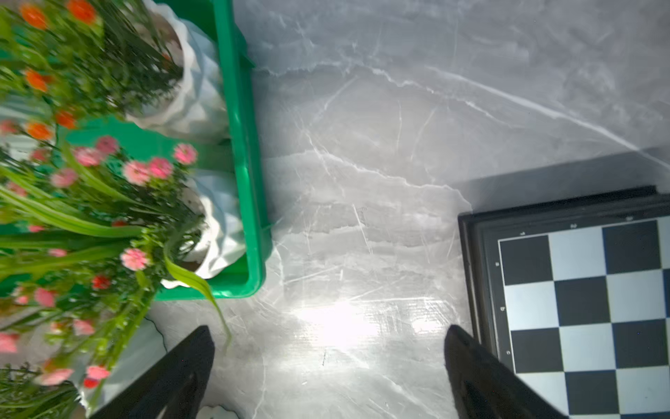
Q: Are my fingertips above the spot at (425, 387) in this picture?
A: Yes.
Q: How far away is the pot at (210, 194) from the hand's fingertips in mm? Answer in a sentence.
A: The fingertips are 140 mm from the pot at (210, 194).
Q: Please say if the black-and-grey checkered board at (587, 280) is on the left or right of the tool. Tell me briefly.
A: Right for the black-and-grey checkered board at (587, 280).
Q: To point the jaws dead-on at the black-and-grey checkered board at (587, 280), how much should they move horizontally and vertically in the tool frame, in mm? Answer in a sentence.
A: Aligning the claw with the black-and-grey checkered board at (587, 280) in the gripper frame takes 200 mm right and 42 mm down.
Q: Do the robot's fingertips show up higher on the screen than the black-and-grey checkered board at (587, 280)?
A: No.
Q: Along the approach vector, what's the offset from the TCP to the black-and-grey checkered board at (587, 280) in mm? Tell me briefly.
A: 77 mm.
